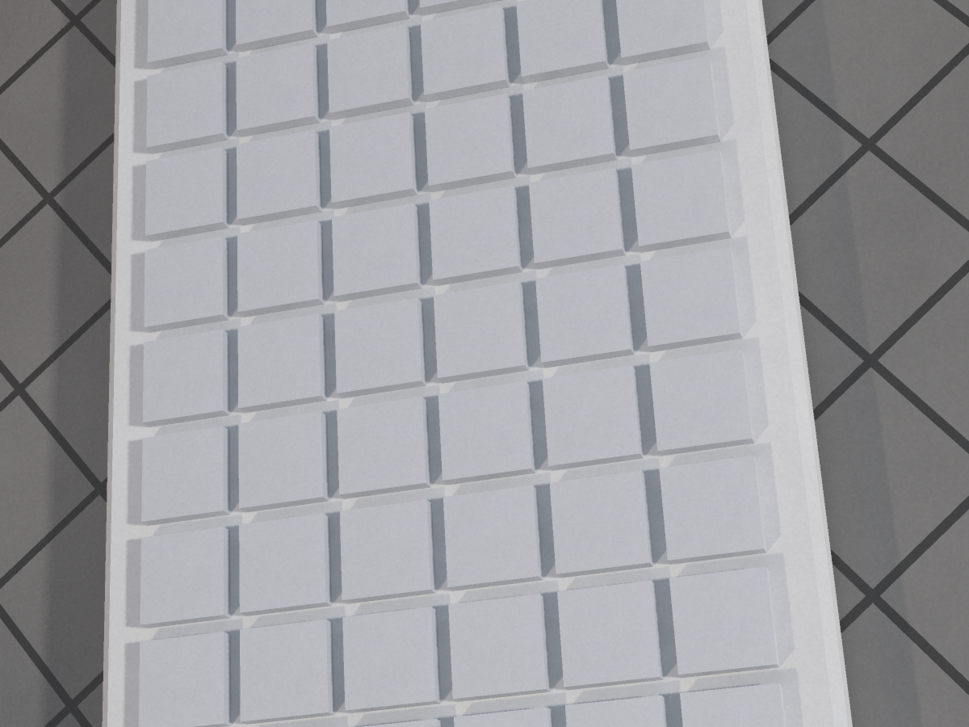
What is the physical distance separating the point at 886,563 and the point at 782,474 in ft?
0.08

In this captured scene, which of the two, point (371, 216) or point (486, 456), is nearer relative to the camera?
point (486, 456)

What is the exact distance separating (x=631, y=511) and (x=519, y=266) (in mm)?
51

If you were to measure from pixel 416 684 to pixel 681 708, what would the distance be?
45 mm

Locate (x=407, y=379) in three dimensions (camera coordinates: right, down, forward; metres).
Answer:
(-0.014, 0.003, 0.328)

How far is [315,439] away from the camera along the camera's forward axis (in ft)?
1.08

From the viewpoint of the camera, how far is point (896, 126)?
1.105 feet

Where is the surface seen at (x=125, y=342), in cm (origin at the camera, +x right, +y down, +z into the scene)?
(-6.8, -0.4, 35.0)

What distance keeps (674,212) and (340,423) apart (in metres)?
0.07

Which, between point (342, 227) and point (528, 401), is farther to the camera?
point (342, 227)

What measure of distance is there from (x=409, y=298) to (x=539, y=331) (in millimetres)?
26

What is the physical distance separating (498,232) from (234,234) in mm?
54

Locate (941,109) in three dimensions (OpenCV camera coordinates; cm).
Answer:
(8.3, -4.6, 33.5)

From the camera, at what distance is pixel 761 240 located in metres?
0.32

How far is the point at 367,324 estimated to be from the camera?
0.33 metres

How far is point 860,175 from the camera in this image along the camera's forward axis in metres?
0.34

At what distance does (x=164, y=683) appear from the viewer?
0.32m

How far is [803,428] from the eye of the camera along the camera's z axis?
0.31m

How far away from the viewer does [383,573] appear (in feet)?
1.04

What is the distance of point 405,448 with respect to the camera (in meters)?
0.32
